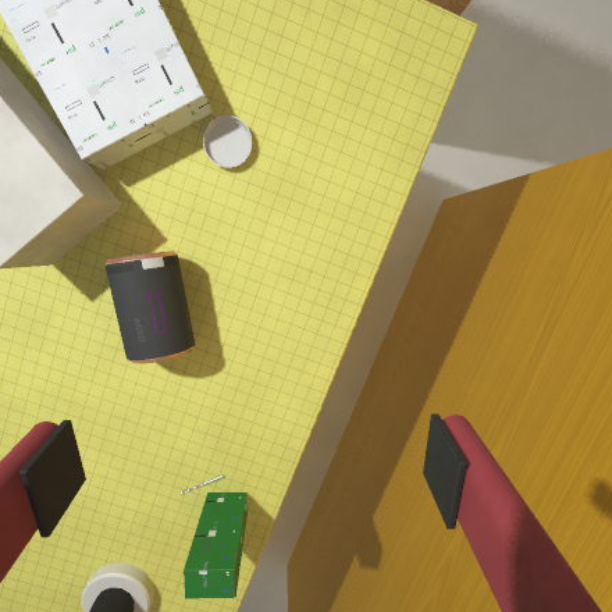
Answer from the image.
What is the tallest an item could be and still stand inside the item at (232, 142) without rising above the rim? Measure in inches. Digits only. 0.3
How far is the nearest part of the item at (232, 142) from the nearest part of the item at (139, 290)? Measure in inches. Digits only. 4.1
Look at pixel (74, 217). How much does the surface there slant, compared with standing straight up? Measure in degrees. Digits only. 0
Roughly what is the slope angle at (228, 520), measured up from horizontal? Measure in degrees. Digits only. 90
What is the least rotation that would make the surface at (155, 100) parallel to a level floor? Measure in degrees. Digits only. 0
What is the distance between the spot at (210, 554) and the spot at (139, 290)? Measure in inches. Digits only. 11.1
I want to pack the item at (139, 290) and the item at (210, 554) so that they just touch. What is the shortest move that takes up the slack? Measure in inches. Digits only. 7.8
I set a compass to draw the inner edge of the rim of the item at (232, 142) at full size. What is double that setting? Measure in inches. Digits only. 2.0
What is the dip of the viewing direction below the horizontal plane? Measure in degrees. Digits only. 81
